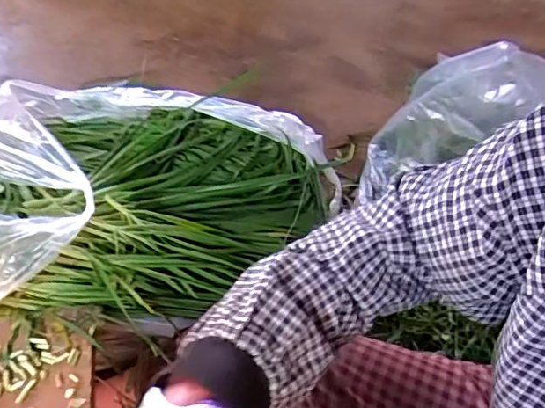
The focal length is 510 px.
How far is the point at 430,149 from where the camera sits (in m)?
1.05

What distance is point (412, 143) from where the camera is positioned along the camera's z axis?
3.752 ft

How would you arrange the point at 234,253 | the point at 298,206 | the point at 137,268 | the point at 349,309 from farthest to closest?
the point at 298,206
the point at 234,253
the point at 137,268
the point at 349,309

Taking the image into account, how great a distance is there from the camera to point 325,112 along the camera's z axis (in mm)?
1505

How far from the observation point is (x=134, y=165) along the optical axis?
2.498ft

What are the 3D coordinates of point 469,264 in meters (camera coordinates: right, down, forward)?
(0.122, 0.037, 0.313)

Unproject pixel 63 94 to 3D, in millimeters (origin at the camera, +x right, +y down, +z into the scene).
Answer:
(-334, -175, 824)

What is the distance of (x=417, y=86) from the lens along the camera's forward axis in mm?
1074

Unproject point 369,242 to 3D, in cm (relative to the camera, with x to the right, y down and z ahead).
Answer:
(6.8, 2.7, 35.4)

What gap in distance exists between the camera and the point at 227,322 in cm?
31.4

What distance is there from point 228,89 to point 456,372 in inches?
49.45

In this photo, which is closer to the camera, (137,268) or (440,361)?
(440,361)

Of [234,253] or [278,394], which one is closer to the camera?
[278,394]

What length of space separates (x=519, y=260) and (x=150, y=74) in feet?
5.10

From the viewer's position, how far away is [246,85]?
1531 millimetres

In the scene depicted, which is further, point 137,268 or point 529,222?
point 137,268

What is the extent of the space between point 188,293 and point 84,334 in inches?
5.23

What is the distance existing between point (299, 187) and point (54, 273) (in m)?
0.36

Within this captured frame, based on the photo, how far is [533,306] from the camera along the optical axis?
0.28 m

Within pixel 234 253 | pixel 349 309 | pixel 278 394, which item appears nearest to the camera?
pixel 278 394

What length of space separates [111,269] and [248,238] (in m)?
0.19

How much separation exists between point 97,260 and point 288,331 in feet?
1.14

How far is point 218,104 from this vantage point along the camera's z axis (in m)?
0.83
